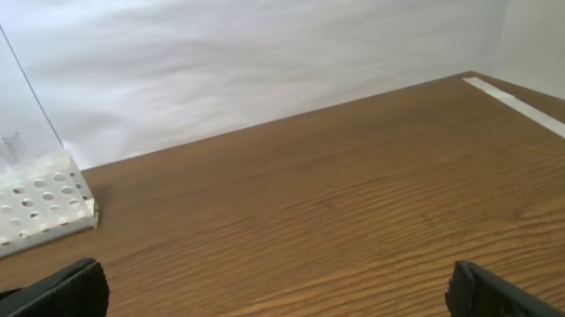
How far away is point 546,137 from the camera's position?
476mm

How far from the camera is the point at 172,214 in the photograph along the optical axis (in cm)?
44.8

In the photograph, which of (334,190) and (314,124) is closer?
(334,190)

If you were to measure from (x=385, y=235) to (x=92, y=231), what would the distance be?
35.7 cm

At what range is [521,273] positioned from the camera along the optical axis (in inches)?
11.70

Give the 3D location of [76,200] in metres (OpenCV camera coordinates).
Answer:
(-0.259, 0.052, 0.436)

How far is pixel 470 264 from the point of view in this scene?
0.302 ft

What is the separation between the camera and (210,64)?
1.916ft

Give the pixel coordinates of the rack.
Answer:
[7,208]

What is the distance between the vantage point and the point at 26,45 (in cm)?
51.2

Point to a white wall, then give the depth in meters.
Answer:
[255,40], 0.585 meters

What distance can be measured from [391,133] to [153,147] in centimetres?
40.1

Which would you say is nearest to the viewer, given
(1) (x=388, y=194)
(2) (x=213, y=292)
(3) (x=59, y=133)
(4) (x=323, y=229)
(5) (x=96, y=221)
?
(2) (x=213, y=292)

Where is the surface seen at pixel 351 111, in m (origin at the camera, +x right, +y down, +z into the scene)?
(0.124, -0.084, 0.644)

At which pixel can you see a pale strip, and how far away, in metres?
(546, 119), 0.518 metres

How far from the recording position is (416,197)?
1.327 ft

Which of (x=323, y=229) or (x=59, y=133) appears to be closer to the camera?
(x=323, y=229)

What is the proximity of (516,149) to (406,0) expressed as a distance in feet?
1.051

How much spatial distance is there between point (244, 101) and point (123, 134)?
214 millimetres

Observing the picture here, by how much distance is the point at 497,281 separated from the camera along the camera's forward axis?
82mm
